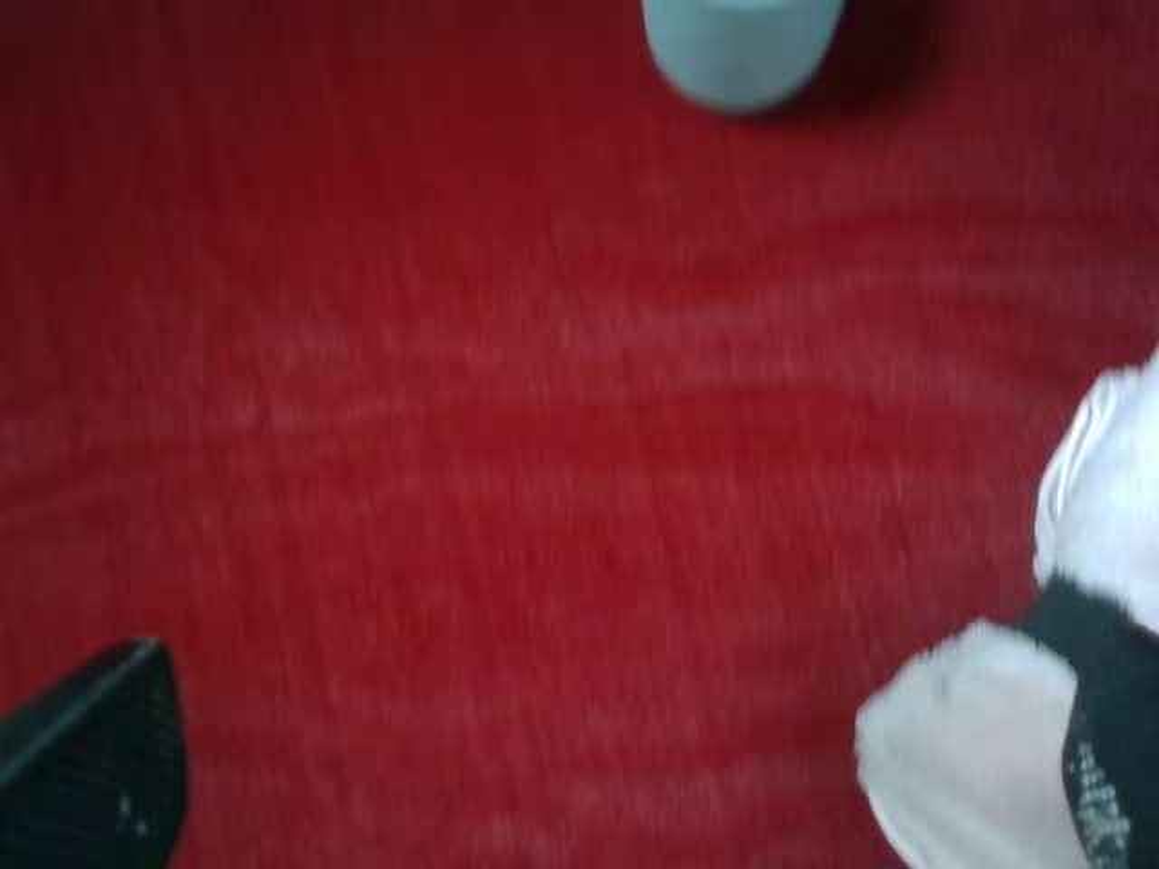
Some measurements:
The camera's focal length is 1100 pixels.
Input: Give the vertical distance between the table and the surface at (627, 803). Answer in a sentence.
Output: The surface at (627, 803) is 0.0 inches above the table.
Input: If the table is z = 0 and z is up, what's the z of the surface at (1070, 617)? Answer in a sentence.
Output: The surface at (1070, 617) is 2.2 inches above the table.
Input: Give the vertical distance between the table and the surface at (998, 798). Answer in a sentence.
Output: Relative to the table, the height of the surface at (998, 798) is 3.2 inches.
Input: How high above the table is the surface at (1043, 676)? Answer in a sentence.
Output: The surface at (1043, 676) is 2.8 inches above the table.
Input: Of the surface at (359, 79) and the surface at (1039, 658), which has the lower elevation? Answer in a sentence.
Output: The one that's lower is the surface at (359, 79).
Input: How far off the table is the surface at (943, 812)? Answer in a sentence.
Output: The surface at (943, 812) is 2.9 inches above the table.
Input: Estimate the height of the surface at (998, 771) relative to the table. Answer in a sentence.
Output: Measured up from the table, the surface at (998, 771) is at 3.2 inches.
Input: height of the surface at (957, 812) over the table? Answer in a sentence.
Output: Measured up from the table, the surface at (957, 812) is at 3.0 inches.
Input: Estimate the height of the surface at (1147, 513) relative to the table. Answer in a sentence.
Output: Measured up from the table, the surface at (1147, 513) is at 2.7 inches.
